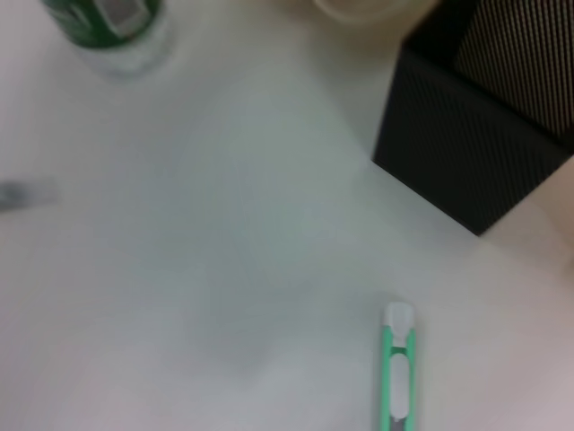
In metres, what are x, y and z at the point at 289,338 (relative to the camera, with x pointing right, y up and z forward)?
(-0.002, -0.061, 0.273)

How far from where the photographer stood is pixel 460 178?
0.24m

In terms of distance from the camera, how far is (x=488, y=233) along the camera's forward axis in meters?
0.28

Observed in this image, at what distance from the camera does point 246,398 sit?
10.45 inches

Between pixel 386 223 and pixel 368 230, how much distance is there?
0.034ft

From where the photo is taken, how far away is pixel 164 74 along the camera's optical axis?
1.060 feet

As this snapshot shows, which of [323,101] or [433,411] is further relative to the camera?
[323,101]

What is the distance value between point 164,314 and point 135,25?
15.1cm

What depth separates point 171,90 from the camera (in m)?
0.32

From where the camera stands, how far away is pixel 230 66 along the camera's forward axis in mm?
322

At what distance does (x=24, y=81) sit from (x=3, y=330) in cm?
14.7

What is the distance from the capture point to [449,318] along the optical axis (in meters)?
0.27

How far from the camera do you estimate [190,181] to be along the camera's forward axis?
0.30 metres

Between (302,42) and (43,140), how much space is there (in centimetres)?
16.0

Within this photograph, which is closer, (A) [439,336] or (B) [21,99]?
(A) [439,336]

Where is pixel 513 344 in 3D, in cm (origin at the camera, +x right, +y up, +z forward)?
(10.7, -6.2, 26.7)

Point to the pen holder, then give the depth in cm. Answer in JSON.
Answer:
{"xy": [475, 153], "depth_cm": 21.7}
